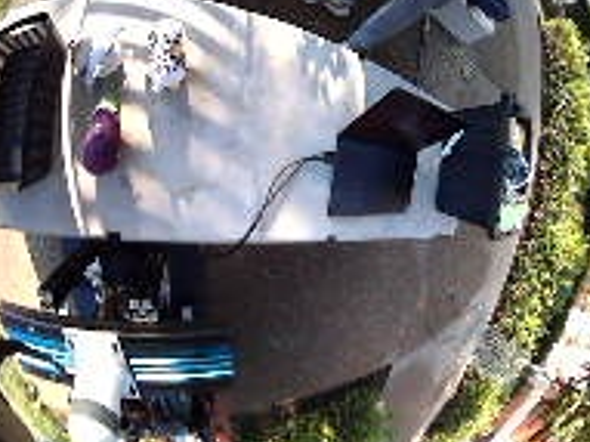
Looking at this photo, would you say the brown paved patio at pixel (319, 307) is nearer to the camera than the white table at pixel (242, 100)?
Nope.
Looking at this photo, would you say point (483, 180) is nearer to the camera than point (498, 350)?
Yep.
Looking at this photo, would you say point (325, 384) is nearer to the camera than point (214, 369)?
Nope.
Looking at this photo, would you say point (295, 190) is nearer to the camera than point (168, 357)?
Nope.
What's the camera depth reading for point (372, 400)?
~170.5 centimetres.
